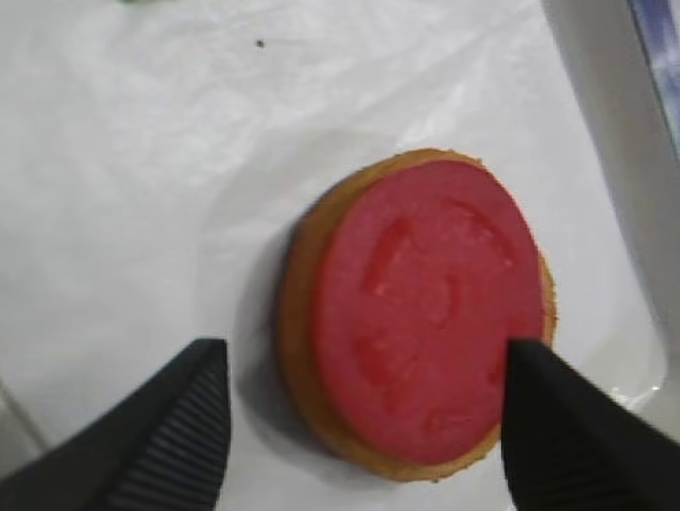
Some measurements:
For this image, determine the depth of pixel 302,272. Use mm. Just the number. 173
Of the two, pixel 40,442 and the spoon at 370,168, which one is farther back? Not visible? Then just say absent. absent
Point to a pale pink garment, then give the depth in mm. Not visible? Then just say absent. absent
depth of pixel 652,508
Use mm. Just the number. 67
Kindly provide the distance between the tomato slice at 426,305 and pixel 500,324. Use mm. Just the number. Not visible? Then just say absent. 29
